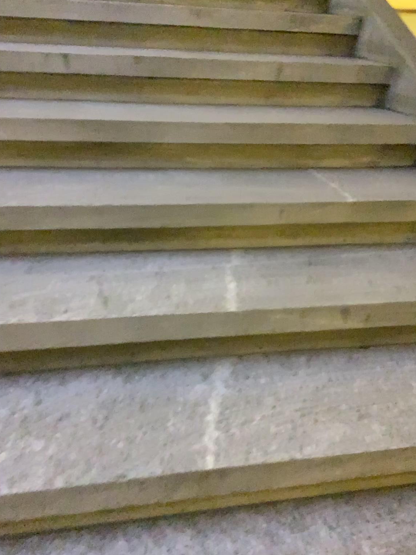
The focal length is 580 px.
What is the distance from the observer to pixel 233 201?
1.57 meters

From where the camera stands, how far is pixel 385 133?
1943mm

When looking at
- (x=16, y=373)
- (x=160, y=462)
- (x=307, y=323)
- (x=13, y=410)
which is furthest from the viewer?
(x=307, y=323)

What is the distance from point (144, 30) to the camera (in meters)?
2.33

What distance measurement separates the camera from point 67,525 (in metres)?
1.12

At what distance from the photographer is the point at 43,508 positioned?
1.03 meters

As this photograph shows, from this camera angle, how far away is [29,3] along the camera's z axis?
2.24 metres

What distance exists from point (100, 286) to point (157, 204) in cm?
28

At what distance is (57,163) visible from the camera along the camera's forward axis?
5.69 ft

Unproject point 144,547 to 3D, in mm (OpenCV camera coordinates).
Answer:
(-120, 504, 1090)

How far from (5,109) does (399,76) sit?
139cm

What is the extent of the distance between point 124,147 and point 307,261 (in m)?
0.70

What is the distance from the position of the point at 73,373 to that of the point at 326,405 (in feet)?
1.85

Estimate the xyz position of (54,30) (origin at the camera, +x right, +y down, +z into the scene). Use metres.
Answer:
(-0.59, -0.95, 2.22)

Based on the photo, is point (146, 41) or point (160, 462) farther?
point (146, 41)

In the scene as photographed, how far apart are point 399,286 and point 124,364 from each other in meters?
0.71

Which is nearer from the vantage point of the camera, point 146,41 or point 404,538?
point 404,538

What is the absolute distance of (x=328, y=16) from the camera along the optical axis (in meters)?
2.47

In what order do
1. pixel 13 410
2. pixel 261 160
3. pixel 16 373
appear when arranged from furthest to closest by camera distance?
pixel 261 160
pixel 16 373
pixel 13 410

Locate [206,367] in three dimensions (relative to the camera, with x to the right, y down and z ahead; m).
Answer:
(0.00, 0.21, 1.37)

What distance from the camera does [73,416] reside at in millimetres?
1182

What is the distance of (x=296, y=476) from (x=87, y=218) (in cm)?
81

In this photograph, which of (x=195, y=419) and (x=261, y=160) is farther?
(x=261, y=160)
